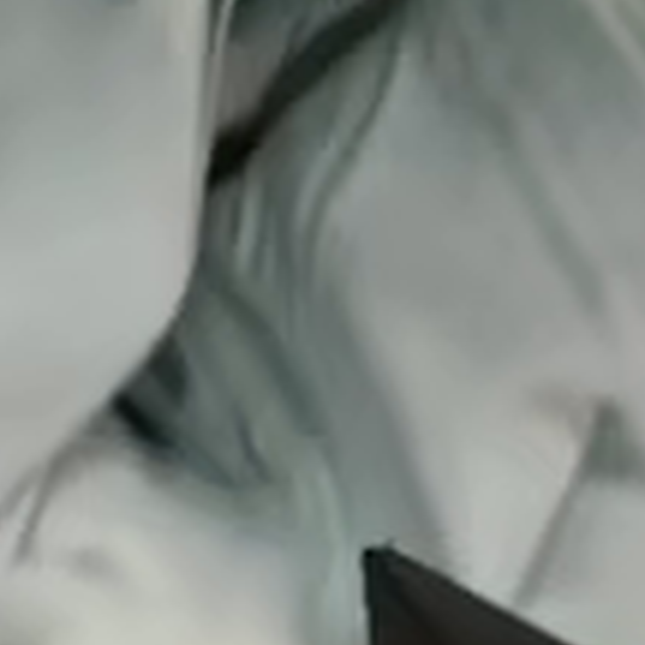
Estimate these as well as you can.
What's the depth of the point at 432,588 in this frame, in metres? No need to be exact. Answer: 0.18 m
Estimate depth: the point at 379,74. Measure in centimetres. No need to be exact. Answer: 23 cm
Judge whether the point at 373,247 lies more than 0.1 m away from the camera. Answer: yes
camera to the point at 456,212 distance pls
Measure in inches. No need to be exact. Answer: 9 in
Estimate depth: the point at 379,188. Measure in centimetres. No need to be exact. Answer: 23 cm
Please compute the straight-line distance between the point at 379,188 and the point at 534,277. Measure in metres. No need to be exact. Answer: 0.03 m
